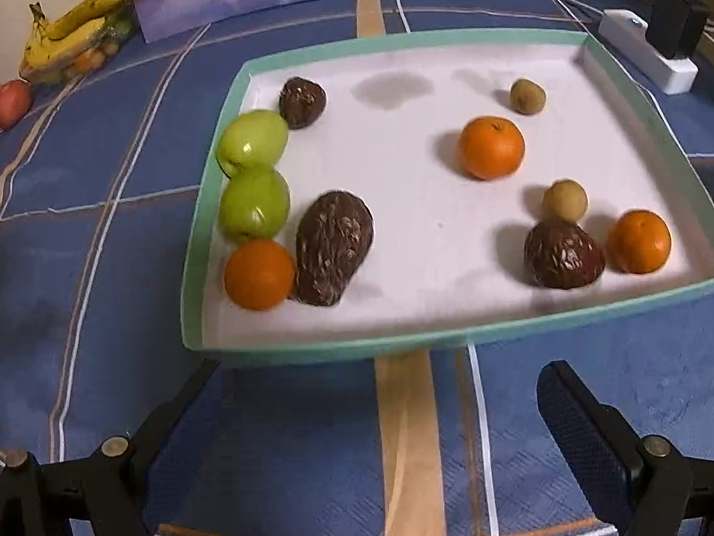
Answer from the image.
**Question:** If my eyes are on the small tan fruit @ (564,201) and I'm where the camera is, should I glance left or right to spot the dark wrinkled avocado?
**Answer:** left

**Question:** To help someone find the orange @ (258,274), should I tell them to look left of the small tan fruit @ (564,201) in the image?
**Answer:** yes

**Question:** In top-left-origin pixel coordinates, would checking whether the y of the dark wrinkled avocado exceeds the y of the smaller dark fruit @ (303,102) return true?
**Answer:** yes

